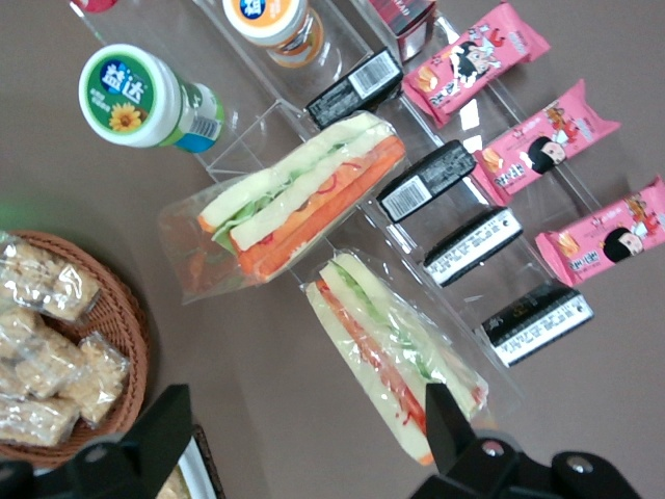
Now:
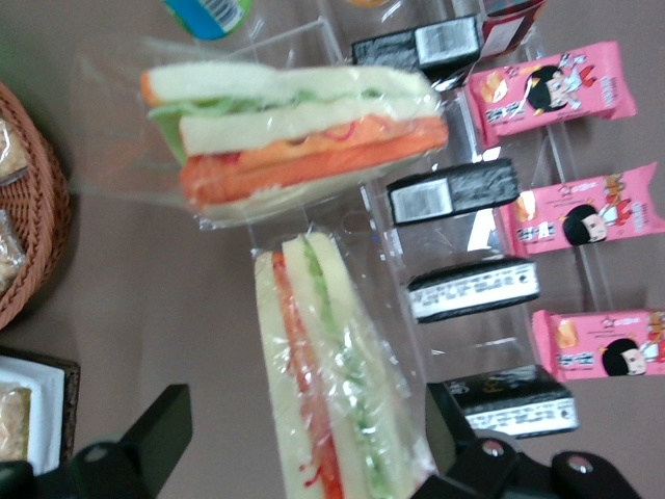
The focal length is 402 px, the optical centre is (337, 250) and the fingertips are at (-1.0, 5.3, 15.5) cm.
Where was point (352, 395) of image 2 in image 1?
[411, 357]
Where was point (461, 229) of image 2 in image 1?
[452, 195]
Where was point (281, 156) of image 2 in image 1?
[298, 222]
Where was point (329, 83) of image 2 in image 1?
[307, 156]
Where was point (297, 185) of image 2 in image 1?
[316, 235]
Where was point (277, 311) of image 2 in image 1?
[338, 322]
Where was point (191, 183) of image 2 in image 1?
[252, 267]
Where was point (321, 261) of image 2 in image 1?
[353, 274]
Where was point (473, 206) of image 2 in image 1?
[446, 185]
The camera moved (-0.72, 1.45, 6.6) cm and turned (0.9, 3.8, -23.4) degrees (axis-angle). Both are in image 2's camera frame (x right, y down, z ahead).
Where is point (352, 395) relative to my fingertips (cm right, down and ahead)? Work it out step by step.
In image 1: (411, 357)
Lens distortion: small
Corrected for the turn = (411, 357) rotated by (-0.9, -3.8, 23.4) degrees = (335, 378)
Shift in x = 335 − 352 = -17 px
Pixels from centre = 335 − 337 = -2 px
Depth = (focal length × move right − pixels from centre × move ahead) / shift = (402 × (-0.72) − (-2) × 6.6) / (-17) = (-289.44 − (-13.2)) / (-17) = -276.24 / (-17) = 16.2 cm
Right of the camera = (x − centre x) × depth / focal length = (352 − 337) × 16.2 / 402 = 0.6 cm
Down from the camera = (y − centre y) × depth / focal length = (395 − 250) × 16.2 / 402 = 5.8 cm
From the fingertips = (right, down, depth) − fingertips = (0.6, 5.8, 16.2) − (-1.0, 5.3, 15.5) = (1.6, 0.5, 0.7) cm
Is that point where the fingertips would close? maybe
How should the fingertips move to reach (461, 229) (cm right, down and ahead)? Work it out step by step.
In image 1: (452, 195)
Lens distortion: small
Corrected for the turn = (452, 195) rotated by (-0.9, -3.8, 23.4) degrees = (435, 246)
Shift in x = 435 − 461 = -26 px
Pixels from centre = 435 − 337 = 98 px
Depth = (focal length × move right − pixels from centre × move ahead) / shift = (402 × (-0.72) − 98 × 6.6) / (-26) = (-289.44 − 646.8) / (-26) = -936.24 / (-26) = 36.0 cm
Right of the camera = (x − centre x) × depth / focal length = (461 − 337) × 36.0 / 402 = 11.1 cm
Down from the camera = (y − centre y) × depth / focal length = (229 − 250) × 36.0 / 402 = -1.9 cm
From the fingertips = (right, down, depth) − fingertips = (11.1, -1.9, 36.0) − (-1.0, 5.3, 15.5) = (12.1, -7.2, 20.5) cm
Is that point where the fingertips would close? no
